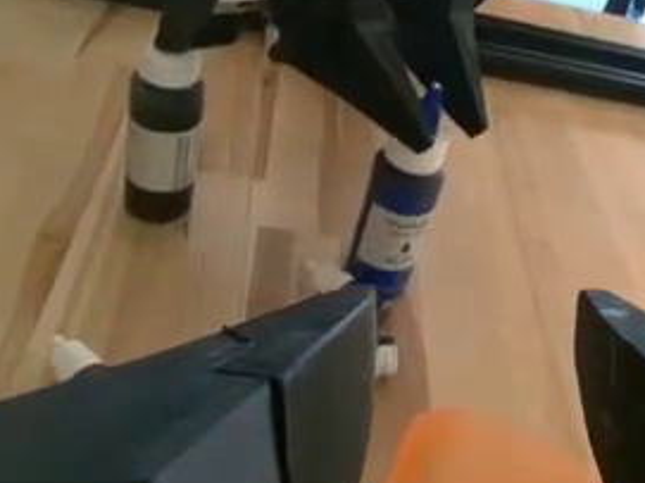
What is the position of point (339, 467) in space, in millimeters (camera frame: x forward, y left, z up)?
(83, -2, -23)

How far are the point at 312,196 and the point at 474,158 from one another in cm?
12.5

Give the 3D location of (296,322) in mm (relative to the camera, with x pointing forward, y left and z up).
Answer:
(88, 3, -9)

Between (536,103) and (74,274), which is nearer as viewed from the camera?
(74,274)

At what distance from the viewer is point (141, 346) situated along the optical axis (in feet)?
1.135

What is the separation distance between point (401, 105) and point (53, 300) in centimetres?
17.5

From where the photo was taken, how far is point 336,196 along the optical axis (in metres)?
0.446

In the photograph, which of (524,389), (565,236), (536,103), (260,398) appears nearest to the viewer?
(260,398)

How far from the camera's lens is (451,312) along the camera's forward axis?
394 mm

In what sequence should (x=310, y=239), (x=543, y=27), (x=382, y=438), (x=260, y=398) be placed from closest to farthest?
(x=260, y=398), (x=382, y=438), (x=310, y=239), (x=543, y=27)

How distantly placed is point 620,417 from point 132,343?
285 millimetres

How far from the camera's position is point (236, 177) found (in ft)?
1.451

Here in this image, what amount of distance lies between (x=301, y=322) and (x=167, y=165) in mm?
303

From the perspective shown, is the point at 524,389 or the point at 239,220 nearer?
the point at 524,389

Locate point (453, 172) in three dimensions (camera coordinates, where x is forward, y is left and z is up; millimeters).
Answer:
(486, -85, 44)

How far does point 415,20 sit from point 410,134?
6.5 centimetres

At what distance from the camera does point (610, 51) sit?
0.626 m

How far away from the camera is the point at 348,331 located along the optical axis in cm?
9.0

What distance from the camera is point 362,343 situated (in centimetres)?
9.6

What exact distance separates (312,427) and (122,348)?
28.5 centimetres

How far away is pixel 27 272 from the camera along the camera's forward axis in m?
0.365

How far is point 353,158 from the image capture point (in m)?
0.476

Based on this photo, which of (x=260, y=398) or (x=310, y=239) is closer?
(x=260, y=398)
